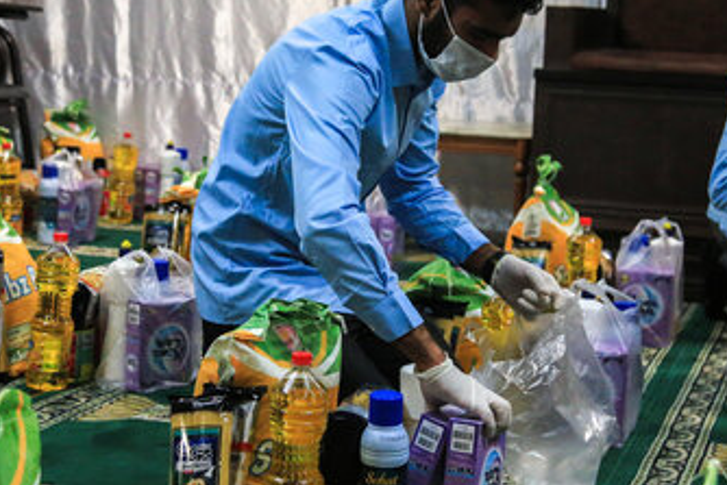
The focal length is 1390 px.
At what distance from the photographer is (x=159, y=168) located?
627 cm

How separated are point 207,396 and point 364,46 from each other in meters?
0.71

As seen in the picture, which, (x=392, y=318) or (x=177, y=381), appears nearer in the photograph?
(x=392, y=318)

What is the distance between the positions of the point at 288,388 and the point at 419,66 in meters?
0.70

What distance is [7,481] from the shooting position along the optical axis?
5.52 feet

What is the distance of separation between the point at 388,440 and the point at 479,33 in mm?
777

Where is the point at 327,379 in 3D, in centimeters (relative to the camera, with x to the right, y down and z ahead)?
(-6, 24, 247)

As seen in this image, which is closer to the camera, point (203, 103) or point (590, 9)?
point (590, 9)

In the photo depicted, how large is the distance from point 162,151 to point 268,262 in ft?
15.1

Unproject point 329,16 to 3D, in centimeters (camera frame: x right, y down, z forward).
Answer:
(-6, -44, 267)

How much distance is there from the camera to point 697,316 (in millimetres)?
4885

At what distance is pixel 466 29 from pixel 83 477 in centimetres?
121

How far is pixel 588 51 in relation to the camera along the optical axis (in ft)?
18.7

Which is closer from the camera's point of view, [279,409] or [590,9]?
[279,409]

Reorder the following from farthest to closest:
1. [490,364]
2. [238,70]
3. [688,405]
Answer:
[238,70] → [688,405] → [490,364]

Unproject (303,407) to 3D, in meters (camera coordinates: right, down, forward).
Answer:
(-0.10, 0.28, 2.39)

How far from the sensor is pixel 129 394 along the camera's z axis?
359cm

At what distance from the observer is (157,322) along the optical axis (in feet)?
11.8

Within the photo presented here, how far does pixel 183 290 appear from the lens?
3.72 meters

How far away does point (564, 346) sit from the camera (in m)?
3.02

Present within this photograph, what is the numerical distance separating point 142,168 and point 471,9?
12.8ft

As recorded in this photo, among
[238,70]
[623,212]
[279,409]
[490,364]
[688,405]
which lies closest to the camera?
[279,409]

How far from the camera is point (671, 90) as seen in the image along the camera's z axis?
5280 mm
